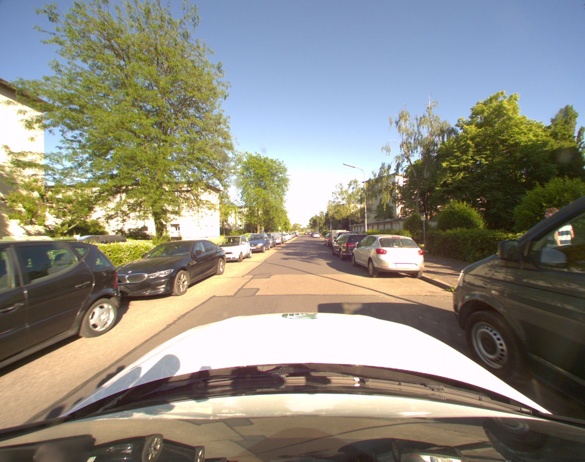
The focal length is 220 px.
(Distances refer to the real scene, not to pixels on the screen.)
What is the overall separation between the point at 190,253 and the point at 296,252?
32.5ft

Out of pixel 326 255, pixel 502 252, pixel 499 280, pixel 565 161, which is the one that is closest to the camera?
pixel 502 252

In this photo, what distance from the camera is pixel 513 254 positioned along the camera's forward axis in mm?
2014

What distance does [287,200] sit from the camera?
186 ft

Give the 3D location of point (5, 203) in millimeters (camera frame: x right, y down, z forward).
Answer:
(-22180, -1983, 16658)

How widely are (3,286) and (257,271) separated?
256 inches

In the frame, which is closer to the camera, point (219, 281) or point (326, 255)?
point (219, 281)

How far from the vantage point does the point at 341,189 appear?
6159 cm

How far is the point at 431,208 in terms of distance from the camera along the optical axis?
3933 cm

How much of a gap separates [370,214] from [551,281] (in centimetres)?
6713

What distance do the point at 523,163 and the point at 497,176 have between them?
3666mm

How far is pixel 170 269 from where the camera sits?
5534mm

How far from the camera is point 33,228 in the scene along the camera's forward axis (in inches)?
724

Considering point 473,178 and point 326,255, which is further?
point 473,178

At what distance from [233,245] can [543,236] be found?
39.6 ft

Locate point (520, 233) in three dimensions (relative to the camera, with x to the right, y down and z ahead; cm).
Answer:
(218, 4, 213)

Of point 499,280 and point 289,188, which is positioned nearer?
point 499,280

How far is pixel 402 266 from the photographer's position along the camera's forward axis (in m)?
6.95

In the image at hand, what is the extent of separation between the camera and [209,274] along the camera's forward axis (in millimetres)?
7515

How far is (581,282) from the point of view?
1.60 m

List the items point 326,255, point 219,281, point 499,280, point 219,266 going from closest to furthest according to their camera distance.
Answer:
point 499,280 → point 219,281 → point 219,266 → point 326,255

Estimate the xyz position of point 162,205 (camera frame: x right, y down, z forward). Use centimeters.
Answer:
(-817, -147, 1331)

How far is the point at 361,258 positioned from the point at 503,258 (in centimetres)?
652
